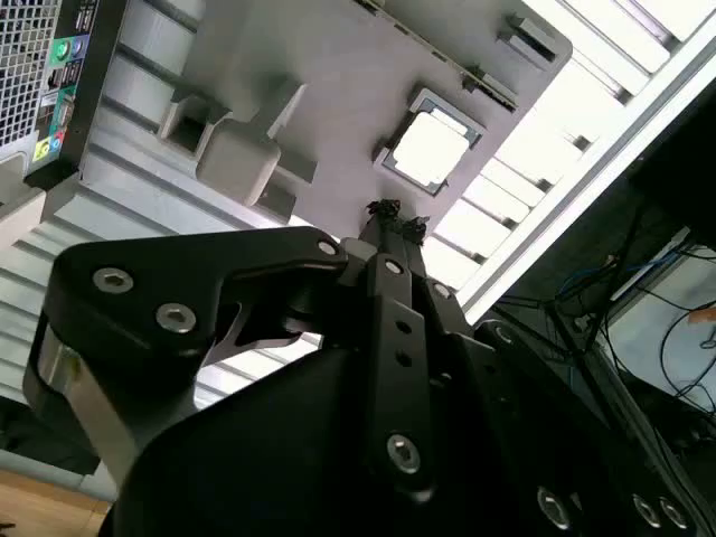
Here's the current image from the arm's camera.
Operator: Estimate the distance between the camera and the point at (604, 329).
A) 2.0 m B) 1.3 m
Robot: B
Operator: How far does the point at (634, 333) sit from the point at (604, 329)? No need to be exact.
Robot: 0.1 m
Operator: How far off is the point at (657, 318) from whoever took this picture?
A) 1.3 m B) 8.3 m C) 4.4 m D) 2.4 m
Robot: A
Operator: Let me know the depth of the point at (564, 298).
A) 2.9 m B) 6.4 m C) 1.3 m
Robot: C
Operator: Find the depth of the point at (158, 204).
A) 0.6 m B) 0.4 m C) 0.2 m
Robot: B
